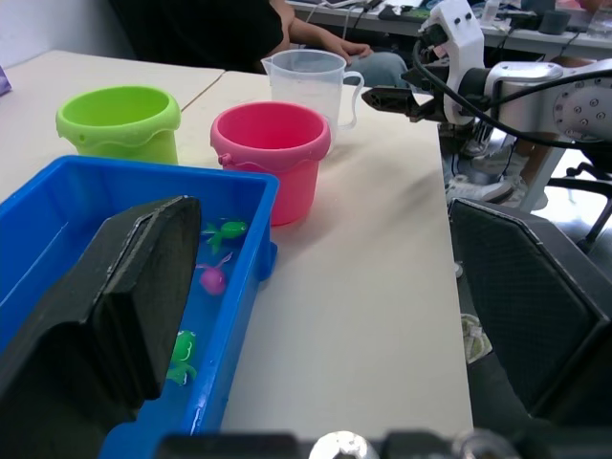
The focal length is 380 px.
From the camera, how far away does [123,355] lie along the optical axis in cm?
6.1

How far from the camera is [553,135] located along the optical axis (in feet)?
1.066

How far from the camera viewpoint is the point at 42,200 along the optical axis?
28.4 centimetres

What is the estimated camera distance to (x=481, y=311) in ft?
0.267

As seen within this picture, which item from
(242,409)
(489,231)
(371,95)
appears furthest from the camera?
(371,95)

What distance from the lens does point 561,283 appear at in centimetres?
6.0

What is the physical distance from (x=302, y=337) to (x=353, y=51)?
889 mm

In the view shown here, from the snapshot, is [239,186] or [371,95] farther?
[371,95]

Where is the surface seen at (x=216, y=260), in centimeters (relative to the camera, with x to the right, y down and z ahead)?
(-7.3, 2.5, 30.7)

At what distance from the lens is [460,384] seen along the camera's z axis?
242 millimetres

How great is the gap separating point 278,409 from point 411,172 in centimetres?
29.5

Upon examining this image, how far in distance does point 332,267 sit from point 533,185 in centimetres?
118.1

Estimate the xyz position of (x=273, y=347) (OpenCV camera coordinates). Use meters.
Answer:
(-0.022, 0.080, 0.256)

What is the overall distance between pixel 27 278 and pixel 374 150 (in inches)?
14.62

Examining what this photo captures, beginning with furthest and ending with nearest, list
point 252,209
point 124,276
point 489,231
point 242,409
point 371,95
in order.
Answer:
point 371,95, point 252,209, point 242,409, point 489,231, point 124,276

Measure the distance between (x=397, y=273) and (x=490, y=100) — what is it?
0.579ft

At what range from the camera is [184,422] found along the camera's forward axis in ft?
0.473

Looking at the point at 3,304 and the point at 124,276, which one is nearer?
the point at 124,276

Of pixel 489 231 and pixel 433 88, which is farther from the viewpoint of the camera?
pixel 433 88

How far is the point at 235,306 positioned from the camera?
197 millimetres

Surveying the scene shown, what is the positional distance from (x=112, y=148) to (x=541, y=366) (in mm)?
352

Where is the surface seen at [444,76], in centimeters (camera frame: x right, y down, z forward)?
(13.3, -14.7, 35.5)

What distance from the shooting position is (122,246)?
0.209 ft
